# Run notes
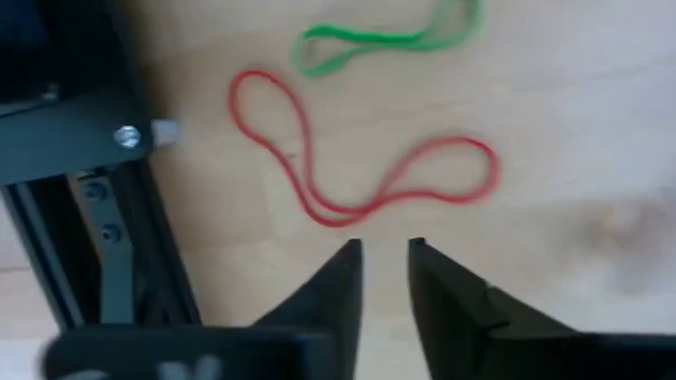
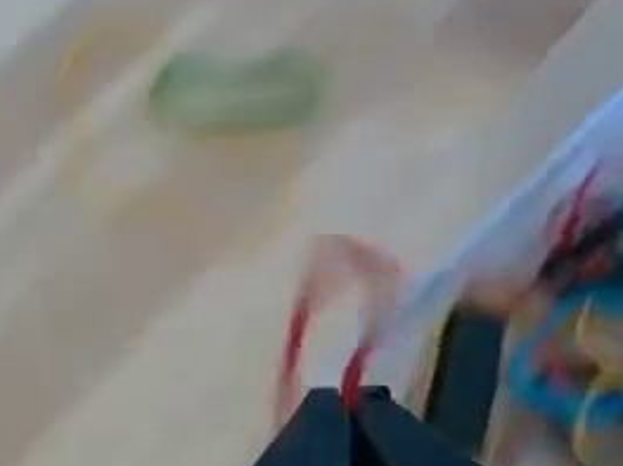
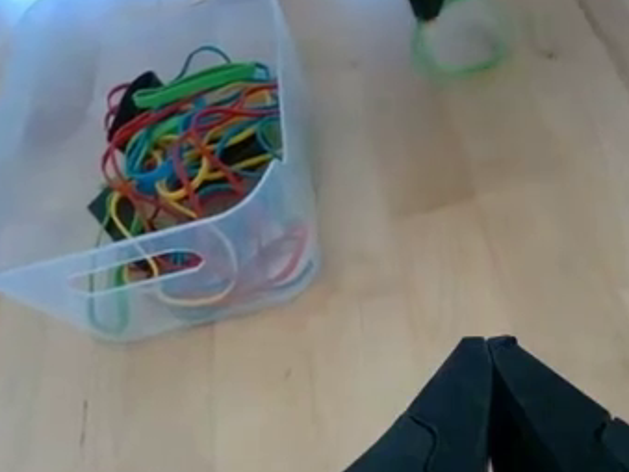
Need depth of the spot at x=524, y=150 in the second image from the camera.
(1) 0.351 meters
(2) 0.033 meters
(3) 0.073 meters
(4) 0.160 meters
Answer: 1
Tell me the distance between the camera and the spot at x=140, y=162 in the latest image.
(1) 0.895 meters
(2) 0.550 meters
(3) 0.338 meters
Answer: 3
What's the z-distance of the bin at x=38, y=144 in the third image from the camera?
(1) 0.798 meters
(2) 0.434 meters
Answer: 2
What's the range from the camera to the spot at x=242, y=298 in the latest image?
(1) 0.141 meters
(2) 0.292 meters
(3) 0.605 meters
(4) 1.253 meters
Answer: 2
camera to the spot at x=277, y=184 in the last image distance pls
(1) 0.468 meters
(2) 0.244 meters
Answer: 2
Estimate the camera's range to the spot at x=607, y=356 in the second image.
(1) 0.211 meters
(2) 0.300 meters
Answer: 2
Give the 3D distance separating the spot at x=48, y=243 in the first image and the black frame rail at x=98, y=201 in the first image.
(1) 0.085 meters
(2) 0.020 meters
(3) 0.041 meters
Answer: 3
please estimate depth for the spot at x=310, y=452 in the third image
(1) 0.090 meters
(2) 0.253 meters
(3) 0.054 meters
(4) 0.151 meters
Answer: 2
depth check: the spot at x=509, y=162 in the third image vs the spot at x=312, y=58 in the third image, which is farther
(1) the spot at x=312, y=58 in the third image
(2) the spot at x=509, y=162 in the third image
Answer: 1
